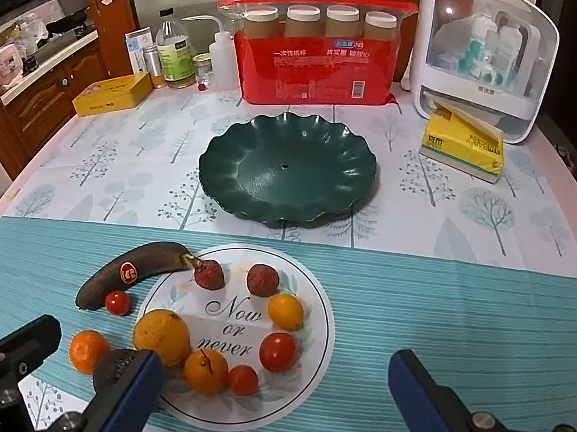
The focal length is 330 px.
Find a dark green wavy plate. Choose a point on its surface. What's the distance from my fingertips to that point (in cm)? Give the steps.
Where the fingertips would meet: pixel (278, 353), depth ~ 12.9 cm
Dark green wavy plate: pixel (290, 167), depth ~ 44.1 cm
Forward = object depth - fingertip depth = 44.1 - 12.9 = 31.2 cm
Right of the fingertips ~ 1.9 cm
Down from the fingertips ~ -17.1 cm
Total distance = sqrt(forward**2 + right**2 + down**2) = sqrt(31.2**2 + 1.9**2 + (-17.1)**2) = 35.6 cm
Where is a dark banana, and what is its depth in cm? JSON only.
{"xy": [145, 261], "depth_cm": 33.4}
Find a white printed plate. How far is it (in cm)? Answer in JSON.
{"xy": [227, 321], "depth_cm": 32.0}
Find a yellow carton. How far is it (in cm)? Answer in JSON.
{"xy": [121, 92], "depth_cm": 58.6}
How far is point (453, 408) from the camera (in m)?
0.079
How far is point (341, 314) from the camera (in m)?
0.318
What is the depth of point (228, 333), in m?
0.313
